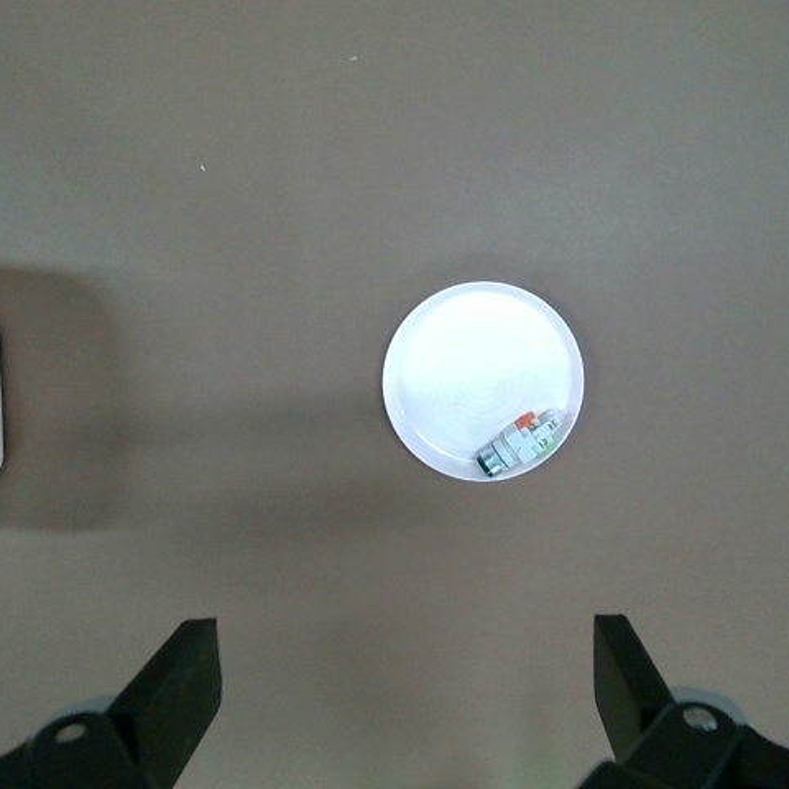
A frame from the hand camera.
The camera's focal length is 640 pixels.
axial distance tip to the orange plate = Not in frame
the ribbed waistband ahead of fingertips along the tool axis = Not in frame
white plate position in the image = <462, 370>
